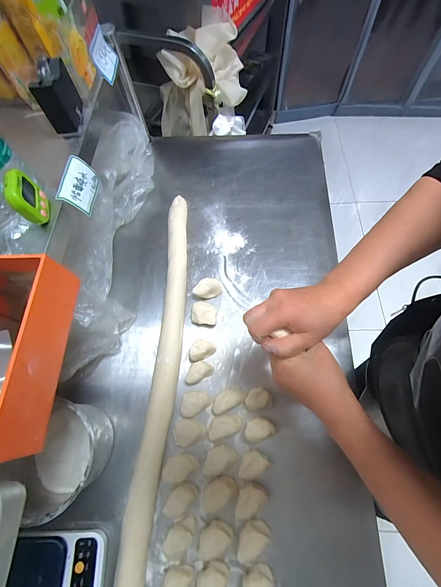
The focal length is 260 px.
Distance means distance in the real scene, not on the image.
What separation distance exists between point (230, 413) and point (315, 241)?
16.37 inches

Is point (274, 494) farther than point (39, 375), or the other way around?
point (274, 494)

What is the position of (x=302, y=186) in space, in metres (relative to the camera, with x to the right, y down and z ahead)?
(0.211, -0.278, 0.682)

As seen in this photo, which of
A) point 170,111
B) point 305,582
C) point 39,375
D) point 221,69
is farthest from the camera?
point 170,111

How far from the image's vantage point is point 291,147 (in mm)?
756

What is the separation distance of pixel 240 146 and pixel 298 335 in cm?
64.1

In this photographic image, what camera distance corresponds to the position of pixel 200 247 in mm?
640

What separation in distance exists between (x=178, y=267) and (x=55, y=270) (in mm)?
298

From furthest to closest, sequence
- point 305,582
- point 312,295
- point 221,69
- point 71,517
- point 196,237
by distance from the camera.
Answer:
point 221,69, point 196,237, point 71,517, point 305,582, point 312,295

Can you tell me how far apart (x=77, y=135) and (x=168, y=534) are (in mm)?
673

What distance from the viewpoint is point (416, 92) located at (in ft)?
5.870

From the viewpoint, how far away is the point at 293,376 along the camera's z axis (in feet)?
1.042

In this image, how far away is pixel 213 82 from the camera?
78.3 centimetres

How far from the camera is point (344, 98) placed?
1.849 metres

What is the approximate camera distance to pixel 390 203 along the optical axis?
164.3cm

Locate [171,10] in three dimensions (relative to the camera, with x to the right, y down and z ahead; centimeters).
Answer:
(-14.0, -80.5, 75.1)

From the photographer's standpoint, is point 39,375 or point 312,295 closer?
point 39,375

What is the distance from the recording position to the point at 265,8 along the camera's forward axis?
1.029 meters

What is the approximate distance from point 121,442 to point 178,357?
7.52 inches

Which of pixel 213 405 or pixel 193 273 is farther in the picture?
pixel 193 273

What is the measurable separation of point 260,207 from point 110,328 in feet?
1.480

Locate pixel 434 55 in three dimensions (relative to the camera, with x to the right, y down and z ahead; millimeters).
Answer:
(1337, -1487, 1651)

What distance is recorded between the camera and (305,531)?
1.462 feet
